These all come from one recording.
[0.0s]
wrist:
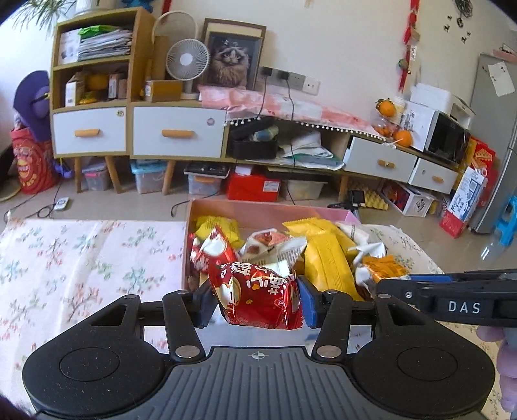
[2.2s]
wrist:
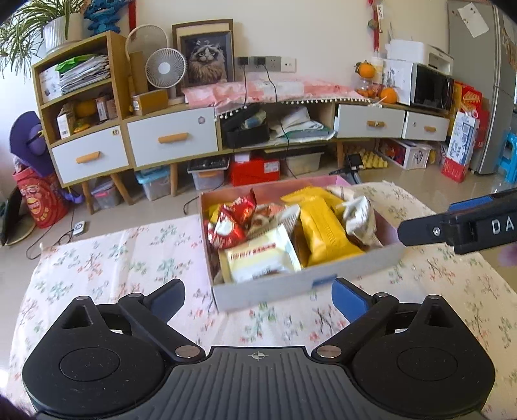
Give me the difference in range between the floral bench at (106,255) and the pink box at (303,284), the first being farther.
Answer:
7.3 cm
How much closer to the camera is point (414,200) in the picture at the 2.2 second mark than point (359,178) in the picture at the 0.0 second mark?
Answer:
93.1 cm
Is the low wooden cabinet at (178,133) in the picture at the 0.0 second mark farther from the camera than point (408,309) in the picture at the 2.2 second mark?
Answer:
yes
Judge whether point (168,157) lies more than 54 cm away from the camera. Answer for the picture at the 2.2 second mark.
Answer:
yes
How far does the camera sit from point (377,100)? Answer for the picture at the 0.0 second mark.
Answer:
116.4 cm
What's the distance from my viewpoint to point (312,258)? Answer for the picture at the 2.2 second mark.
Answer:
27.6 cm
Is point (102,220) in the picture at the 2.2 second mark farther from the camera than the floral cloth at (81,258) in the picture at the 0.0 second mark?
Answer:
yes
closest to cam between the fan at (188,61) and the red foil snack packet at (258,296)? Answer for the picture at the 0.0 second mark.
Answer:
the red foil snack packet
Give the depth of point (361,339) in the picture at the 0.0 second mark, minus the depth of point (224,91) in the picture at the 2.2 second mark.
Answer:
-66.6 cm
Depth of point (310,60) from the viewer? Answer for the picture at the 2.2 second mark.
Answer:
109.1 cm
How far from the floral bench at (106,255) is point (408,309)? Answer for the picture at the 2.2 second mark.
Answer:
39.9 cm
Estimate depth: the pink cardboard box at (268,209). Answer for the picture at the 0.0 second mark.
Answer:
35.0 cm
